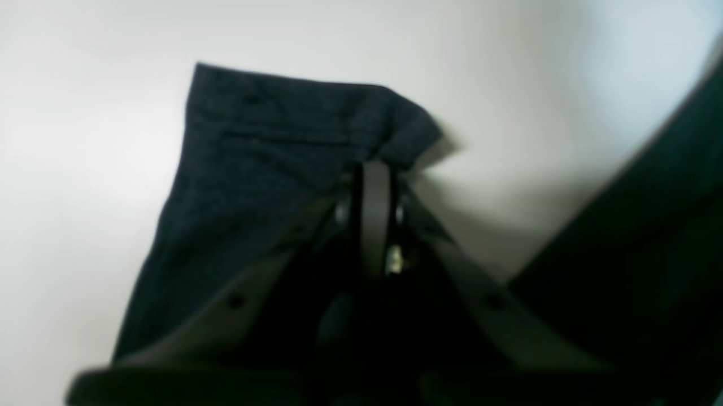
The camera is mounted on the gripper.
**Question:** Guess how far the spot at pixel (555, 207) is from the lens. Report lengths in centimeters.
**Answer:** Approximately 13.3 centimeters.

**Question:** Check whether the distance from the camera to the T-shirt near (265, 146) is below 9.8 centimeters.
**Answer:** No.

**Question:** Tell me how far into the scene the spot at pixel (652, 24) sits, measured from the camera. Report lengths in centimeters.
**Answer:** Somewhere near 12.7 centimeters.

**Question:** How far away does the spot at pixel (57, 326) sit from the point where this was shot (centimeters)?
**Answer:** That's 11.8 centimeters.

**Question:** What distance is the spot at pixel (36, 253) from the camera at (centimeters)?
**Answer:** Close to 11.6 centimeters.

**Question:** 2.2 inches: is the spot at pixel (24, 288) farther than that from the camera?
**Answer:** Yes.

